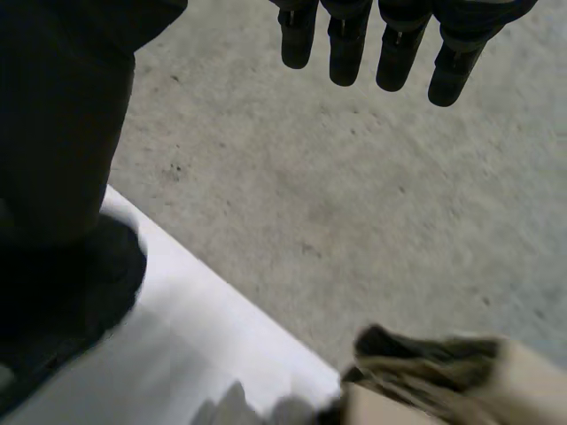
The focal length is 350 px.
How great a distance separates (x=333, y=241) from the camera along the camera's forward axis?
1.484ft

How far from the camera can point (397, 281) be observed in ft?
1.483

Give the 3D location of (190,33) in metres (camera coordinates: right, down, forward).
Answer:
(-0.111, -0.220, 0.432)

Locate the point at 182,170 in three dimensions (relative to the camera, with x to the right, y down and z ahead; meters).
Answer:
(-0.127, -0.051, 0.454)

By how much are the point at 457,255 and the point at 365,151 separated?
0.578 feet

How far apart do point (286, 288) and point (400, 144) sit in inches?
9.24

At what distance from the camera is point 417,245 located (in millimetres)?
443

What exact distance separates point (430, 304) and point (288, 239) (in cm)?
20.3

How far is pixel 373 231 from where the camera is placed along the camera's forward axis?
445 mm

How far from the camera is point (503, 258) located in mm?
436

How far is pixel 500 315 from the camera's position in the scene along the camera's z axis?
44.5 cm

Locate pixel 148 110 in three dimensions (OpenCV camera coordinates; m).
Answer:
(-0.169, -0.128, 0.447)

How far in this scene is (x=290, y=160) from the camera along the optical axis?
1.449 feet

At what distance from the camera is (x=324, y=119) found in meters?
0.430

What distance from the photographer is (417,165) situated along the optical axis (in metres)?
0.428

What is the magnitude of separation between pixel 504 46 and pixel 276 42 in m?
0.266

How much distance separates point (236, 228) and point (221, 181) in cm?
6.4

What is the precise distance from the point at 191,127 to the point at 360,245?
0.264 m
